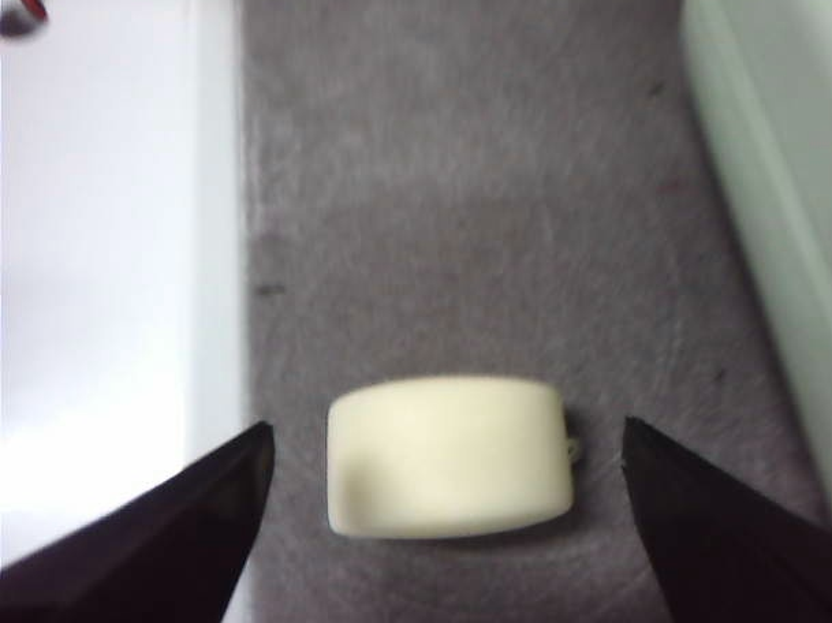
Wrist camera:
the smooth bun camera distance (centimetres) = 14.2
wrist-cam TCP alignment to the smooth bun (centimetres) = left 0.1, down 1.5
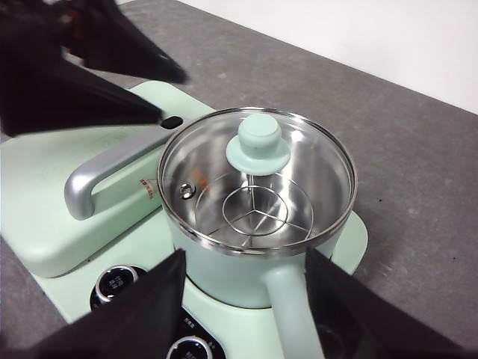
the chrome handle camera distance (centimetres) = 29.6
